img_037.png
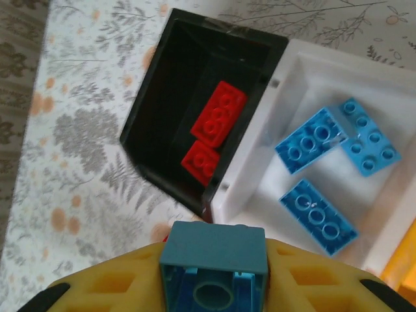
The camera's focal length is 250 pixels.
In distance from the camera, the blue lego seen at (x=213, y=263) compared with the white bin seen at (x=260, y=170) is closer.
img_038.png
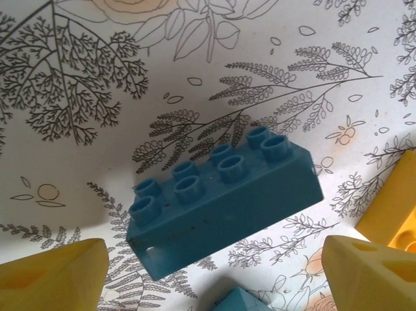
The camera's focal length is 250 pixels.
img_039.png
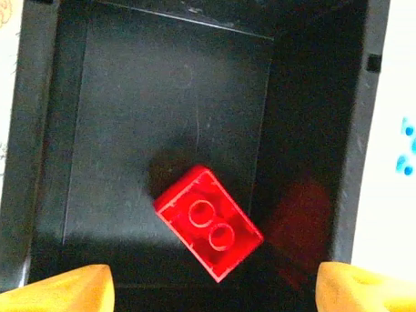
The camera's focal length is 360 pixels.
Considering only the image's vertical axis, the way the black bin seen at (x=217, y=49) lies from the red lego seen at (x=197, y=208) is up.
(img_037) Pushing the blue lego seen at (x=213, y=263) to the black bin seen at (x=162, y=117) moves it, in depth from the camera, farther
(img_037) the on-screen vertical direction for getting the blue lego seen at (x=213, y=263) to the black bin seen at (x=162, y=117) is up
